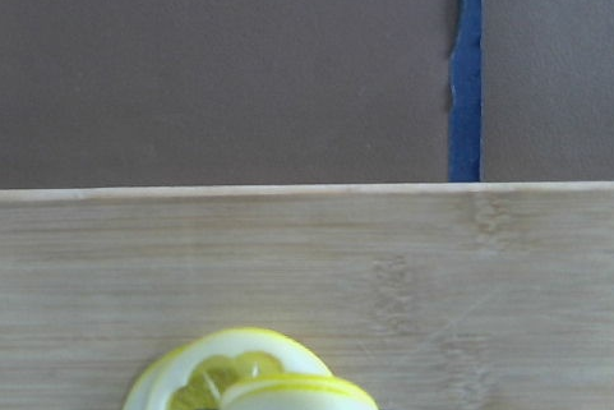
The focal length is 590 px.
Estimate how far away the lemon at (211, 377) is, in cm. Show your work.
Actual span ≈ 4.4 cm
Opposite edges: (147, 404), (297, 343)
Apparent span = sqrt((297 - 147)^2 + (404 - 343)^2) = 162 px
Depth = focal length * actual span / apparent span = 590 * 4.4 / 162 = 16.0 cm
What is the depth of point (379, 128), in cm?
19.0
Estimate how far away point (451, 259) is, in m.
0.170
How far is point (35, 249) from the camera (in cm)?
17.5
